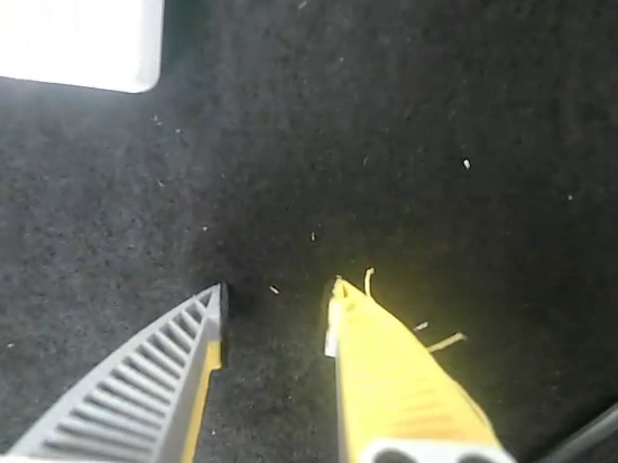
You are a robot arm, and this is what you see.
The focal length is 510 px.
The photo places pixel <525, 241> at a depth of 13.3 centimeters.
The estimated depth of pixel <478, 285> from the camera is 13.6 centimeters.
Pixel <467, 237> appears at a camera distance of 13.2 centimeters.
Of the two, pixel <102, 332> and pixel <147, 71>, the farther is pixel <102, 332>.
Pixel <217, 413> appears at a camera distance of 15.0 centimeters.
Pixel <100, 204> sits 13.1 centimeters from the camera.
